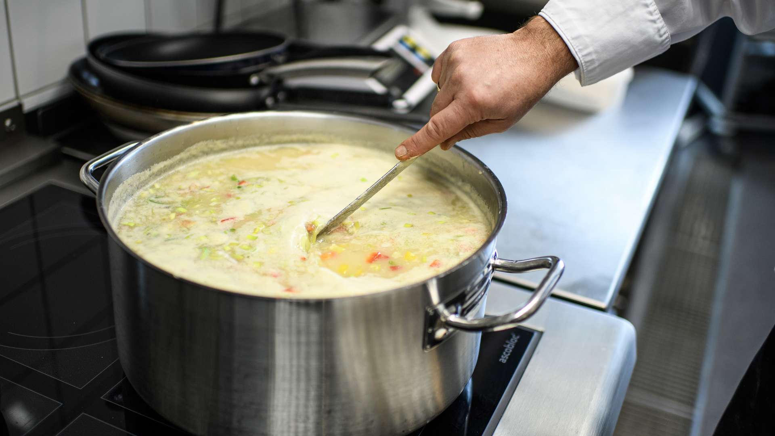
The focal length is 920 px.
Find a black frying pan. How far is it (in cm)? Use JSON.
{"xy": [170, 91], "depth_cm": 119.8}
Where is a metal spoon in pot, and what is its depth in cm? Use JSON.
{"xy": [365, 196], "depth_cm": 96.0}
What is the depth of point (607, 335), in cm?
102.4
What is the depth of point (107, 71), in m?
1.208
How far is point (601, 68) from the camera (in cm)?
97.7
